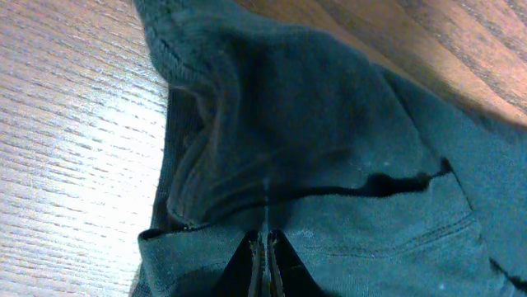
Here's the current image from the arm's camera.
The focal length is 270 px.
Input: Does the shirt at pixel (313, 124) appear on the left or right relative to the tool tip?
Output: right
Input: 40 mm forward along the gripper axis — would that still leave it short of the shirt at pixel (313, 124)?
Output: no
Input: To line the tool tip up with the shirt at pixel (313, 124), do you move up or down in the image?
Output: up
